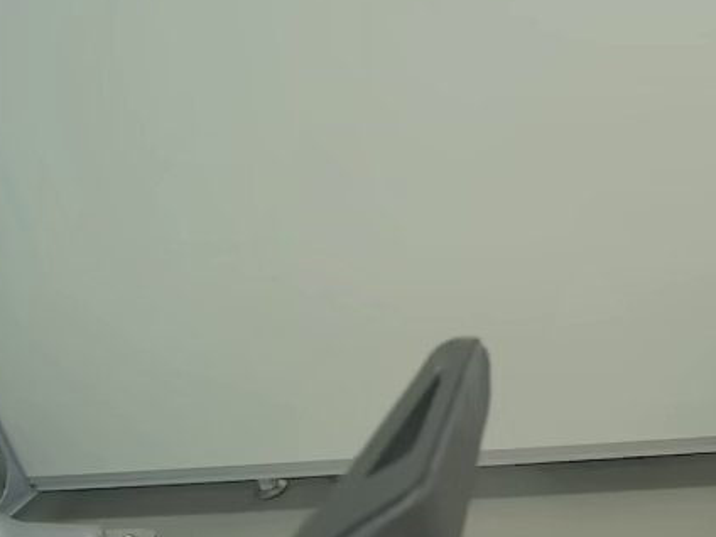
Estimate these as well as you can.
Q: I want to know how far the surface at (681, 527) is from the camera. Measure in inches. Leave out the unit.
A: 32.3
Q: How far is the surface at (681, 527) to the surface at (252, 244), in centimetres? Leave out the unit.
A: 54.0
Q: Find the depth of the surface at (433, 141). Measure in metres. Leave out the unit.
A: 0.820
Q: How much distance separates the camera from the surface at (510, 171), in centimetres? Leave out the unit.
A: 80.4
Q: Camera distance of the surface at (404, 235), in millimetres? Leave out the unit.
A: 866
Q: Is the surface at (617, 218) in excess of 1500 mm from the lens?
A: No.
